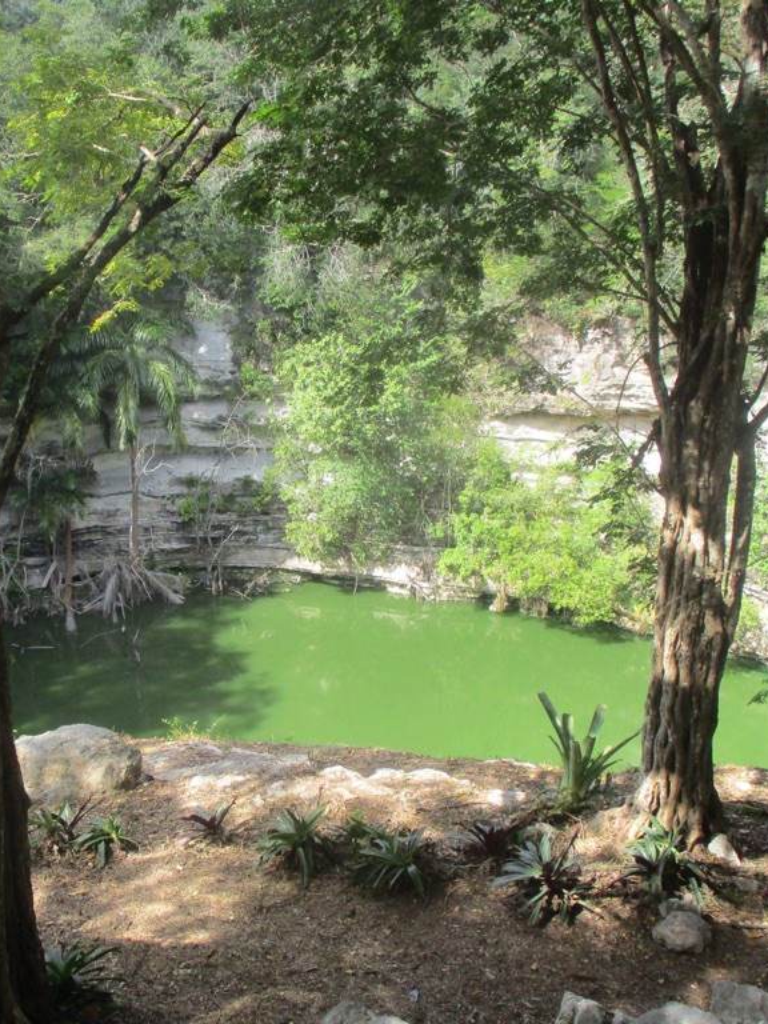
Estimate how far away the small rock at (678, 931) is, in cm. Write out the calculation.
Endpoints: (652, 931), (711, 932)
Real span ≈ 21.1 cm
Span in pixels = √((711 - 652)² + (932 - 931)²) = 59 px
Focal length ≈ 910 px
Depth = focal length × real span / span in pixels = 910 × 21.1 / 59 = 325.4 cm
